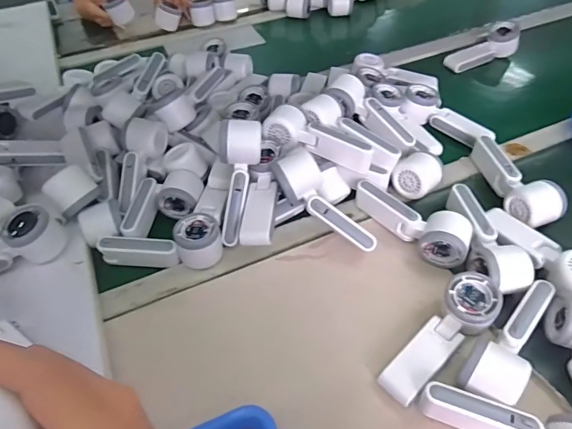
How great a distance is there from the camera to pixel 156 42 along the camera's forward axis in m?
1.04

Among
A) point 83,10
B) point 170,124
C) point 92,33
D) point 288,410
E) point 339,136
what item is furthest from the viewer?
point 92,33

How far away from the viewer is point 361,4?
116.6 centimetres

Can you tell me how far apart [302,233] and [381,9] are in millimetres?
881

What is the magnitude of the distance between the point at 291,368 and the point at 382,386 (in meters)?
0.11

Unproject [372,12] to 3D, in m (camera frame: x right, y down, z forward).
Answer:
(0.243, -0.570, 1.191)

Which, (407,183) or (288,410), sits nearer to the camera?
(288,410)

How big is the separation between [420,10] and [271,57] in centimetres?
61.8

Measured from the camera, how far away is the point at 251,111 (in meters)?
0.68

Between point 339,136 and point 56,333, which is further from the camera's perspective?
point 339,136

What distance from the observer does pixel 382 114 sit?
66.7 cm

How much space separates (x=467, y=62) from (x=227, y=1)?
23.61 inches

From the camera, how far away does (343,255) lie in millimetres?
576

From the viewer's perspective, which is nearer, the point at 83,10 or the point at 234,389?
the point at 234,389

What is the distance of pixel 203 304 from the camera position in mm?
529

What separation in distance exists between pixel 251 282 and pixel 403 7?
1.13 metres

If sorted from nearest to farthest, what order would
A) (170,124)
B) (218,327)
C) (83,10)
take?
(218,327), (170,124), (83,10)

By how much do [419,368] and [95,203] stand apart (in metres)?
0.46

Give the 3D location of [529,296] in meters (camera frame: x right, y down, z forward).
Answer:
(0.279, 0.094, 0.488)

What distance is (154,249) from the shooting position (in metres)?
0.55

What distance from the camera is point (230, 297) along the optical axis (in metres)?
0.54

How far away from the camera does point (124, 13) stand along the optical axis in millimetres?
1051

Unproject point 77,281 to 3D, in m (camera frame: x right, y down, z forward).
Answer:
(-0.262, 0.084, 0.518)
